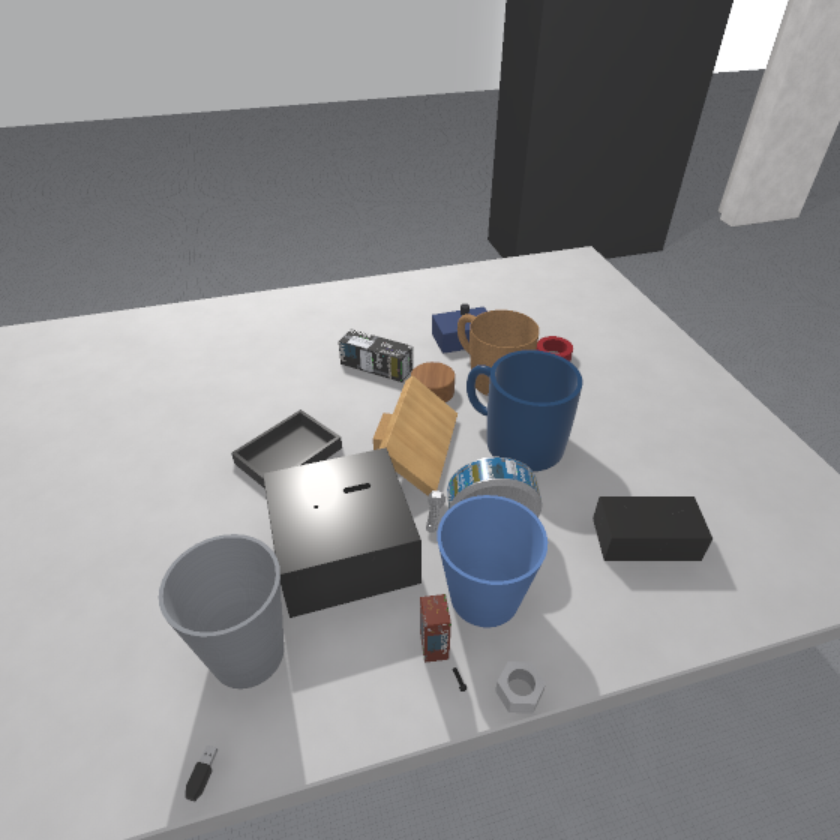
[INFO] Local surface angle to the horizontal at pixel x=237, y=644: 83 deg
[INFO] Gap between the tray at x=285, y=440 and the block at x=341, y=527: 0.028 meters
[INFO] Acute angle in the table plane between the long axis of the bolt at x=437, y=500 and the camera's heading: 10 deg
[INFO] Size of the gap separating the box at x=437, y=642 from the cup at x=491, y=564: 0.011 meters
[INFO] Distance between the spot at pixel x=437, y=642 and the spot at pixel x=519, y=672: 0.069 meters
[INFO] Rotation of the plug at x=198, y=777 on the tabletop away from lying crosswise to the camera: 77 deg
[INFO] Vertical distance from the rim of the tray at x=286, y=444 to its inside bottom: 0.013 meters
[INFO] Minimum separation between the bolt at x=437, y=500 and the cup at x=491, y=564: 0.046 meters
